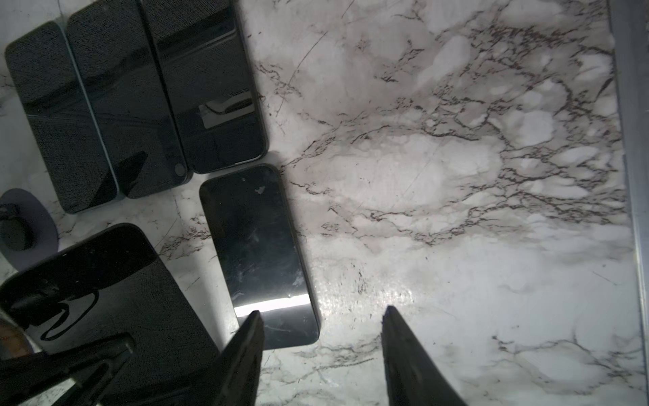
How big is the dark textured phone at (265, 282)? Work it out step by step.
True size ≈ 14.6 cm
Endpoints: (235, 171), (283, 347)
Size in the image = √((283 − 235)² + (347 − 171)²) = 182 px
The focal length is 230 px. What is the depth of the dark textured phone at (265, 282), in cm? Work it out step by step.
Depth = focal length × true size / size in the image = 230 × 14.6 / 182 = 18.5 cm
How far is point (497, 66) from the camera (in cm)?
15.1
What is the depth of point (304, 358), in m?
0.202
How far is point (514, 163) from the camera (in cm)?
15.7
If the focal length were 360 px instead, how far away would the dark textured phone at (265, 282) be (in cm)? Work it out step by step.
Depth = focal length × true size / size in the image = 360 × 14.6 / 182 = 28.9 cm
